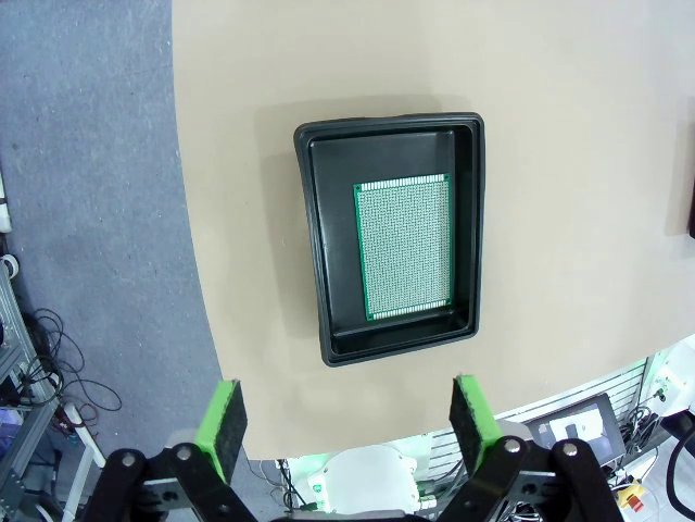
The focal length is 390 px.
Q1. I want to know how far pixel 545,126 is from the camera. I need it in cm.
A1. 30.6 cm.

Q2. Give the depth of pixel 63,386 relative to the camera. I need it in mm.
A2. 1220 mm.

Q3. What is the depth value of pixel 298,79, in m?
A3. 0.259 m.

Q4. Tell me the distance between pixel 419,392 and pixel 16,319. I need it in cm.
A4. 134.2 cm.

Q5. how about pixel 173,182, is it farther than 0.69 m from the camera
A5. Yes.

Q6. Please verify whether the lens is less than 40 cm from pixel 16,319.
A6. No.

